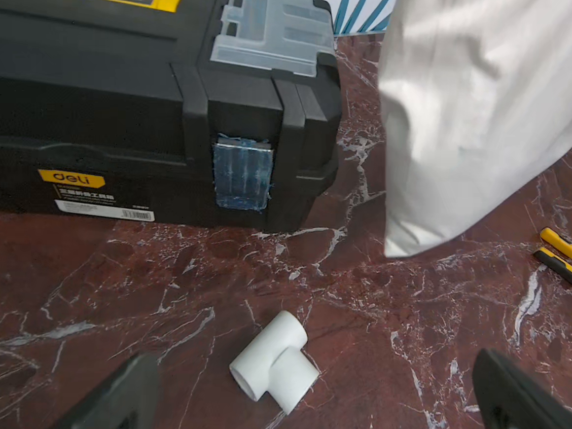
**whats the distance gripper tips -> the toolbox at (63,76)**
23.5 centimeters

